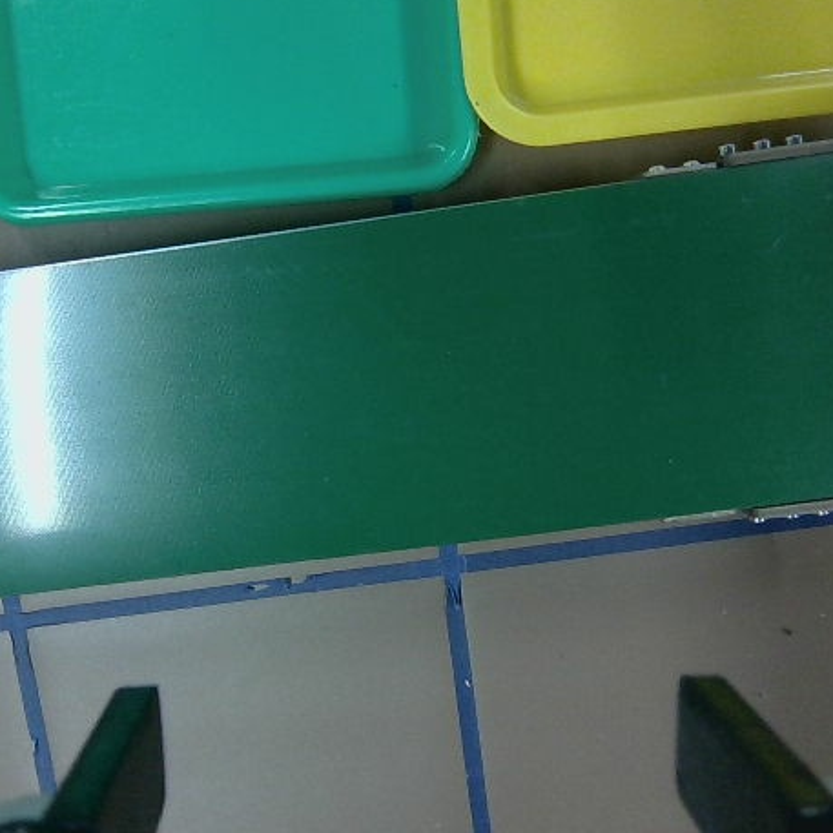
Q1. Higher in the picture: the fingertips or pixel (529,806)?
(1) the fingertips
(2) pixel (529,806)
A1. (1)

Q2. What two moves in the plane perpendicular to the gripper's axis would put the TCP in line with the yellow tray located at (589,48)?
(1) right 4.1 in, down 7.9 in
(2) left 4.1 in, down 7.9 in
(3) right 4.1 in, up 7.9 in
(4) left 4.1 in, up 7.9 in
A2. (3)

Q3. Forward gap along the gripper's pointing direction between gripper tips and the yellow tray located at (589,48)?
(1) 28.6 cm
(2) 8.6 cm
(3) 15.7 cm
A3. (1)

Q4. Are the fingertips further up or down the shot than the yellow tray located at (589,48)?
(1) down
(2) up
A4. (1)

